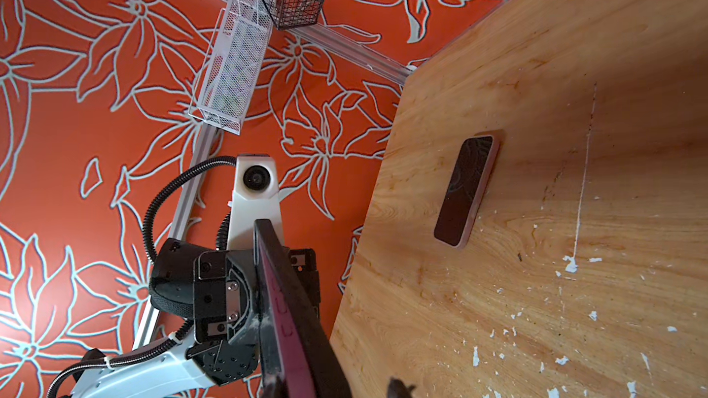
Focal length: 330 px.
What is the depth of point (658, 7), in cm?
29.1
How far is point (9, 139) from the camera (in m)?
0.693
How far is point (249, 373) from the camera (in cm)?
35.1
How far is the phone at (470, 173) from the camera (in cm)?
43.1
